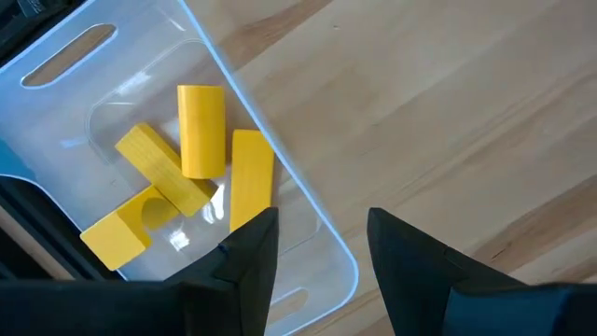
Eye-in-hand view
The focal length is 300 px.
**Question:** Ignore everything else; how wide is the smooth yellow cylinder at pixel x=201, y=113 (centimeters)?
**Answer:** About 2.9 centimeters.

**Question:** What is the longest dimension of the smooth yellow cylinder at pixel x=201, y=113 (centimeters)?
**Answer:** About 6.0 centimeters.

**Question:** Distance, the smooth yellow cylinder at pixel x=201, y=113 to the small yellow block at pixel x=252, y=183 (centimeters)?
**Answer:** About 5.9 centimeters.

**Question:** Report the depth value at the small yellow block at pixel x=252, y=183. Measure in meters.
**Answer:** About 0.218 meters.

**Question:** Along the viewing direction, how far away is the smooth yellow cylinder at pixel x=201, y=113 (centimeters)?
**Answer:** About 19.5 centimeters.

